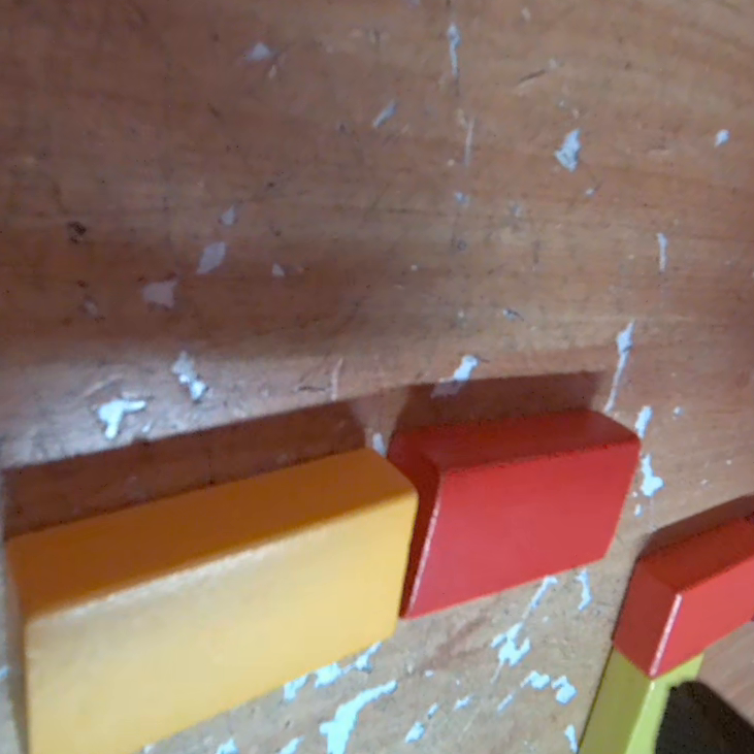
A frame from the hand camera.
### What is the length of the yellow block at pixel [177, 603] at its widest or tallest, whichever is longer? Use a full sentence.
Tip to tip, the yellow block at pixel [177, 603] measures about 5.8 cm.

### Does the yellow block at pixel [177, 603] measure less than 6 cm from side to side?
yes

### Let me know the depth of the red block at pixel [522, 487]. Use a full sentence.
The red block at pixel [522, 487] is at a depth of 12.9 cm.

